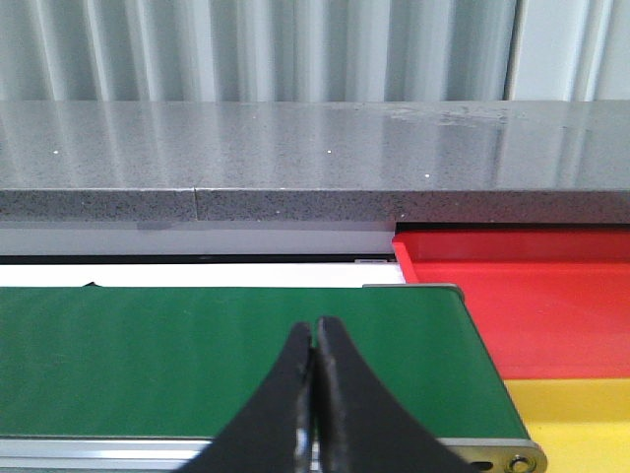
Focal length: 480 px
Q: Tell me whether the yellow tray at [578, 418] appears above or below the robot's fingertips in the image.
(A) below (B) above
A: A
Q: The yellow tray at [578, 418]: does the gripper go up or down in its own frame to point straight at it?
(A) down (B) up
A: A
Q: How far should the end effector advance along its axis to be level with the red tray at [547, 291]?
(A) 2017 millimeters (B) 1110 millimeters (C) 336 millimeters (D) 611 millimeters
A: C
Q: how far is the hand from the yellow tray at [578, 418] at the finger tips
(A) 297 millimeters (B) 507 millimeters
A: A
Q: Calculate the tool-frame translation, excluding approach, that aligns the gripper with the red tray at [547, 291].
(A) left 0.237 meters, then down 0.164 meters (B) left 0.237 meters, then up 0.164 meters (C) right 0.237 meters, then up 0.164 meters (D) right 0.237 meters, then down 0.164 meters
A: D
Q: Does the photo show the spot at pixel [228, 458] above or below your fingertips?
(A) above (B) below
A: B
